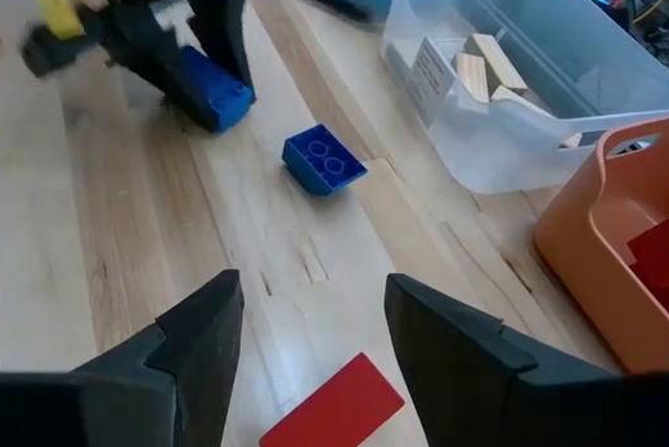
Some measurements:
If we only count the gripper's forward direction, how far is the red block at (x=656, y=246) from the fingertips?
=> 12.5 cm.
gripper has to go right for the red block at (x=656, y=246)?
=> Yes.
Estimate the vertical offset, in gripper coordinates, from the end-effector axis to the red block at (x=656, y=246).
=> Down 4.4 cm.
